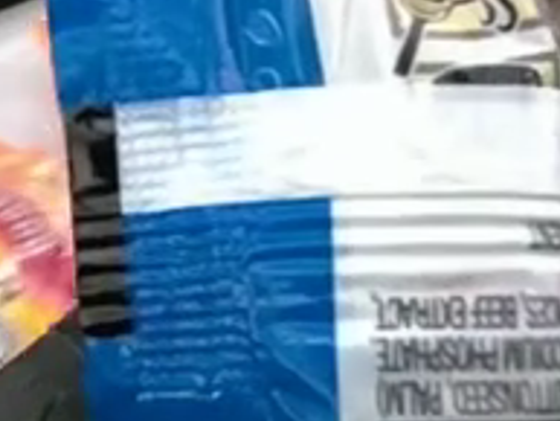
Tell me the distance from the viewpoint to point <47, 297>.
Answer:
26.2 cm
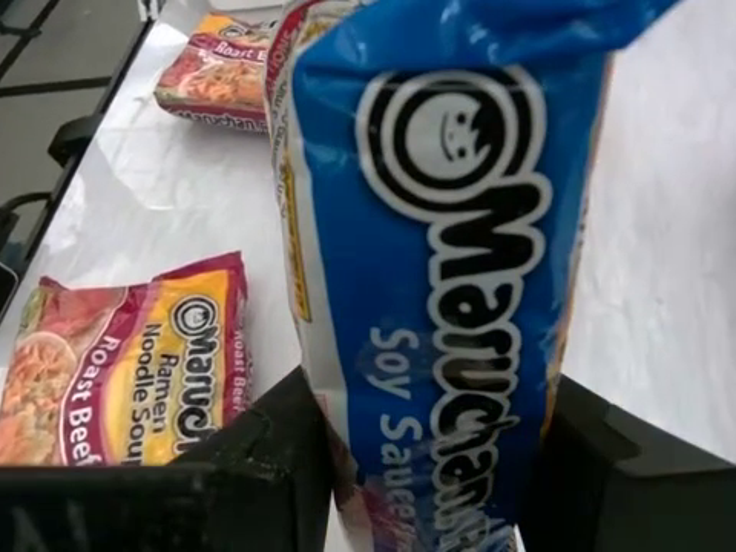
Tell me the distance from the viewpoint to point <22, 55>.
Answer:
220.0 cm
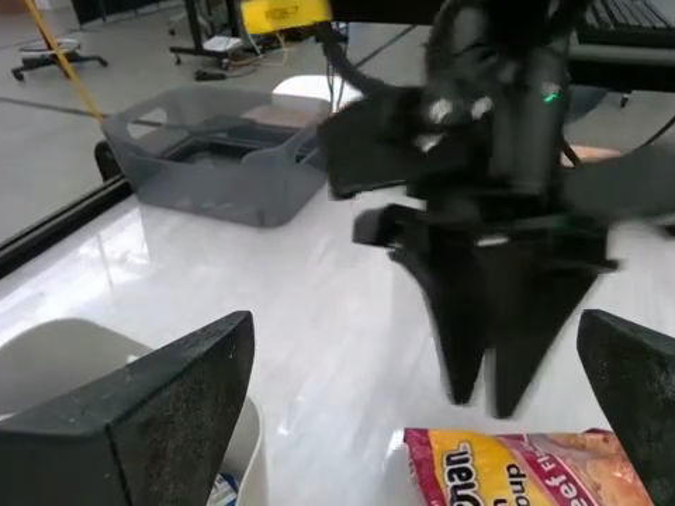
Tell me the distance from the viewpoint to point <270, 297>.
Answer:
36.3 cm
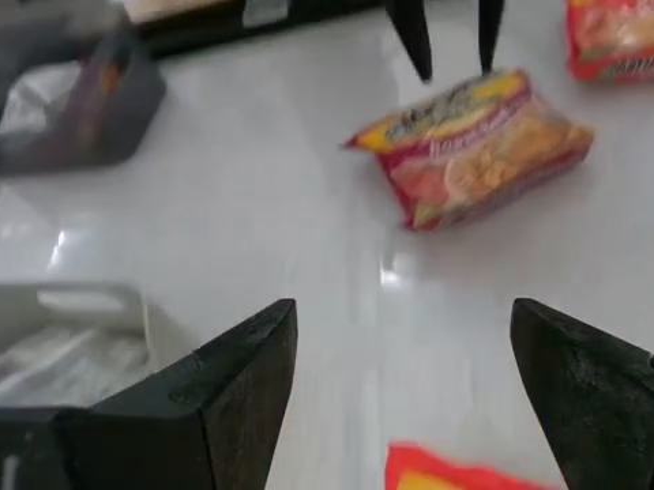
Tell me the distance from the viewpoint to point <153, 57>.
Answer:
51.5 cm
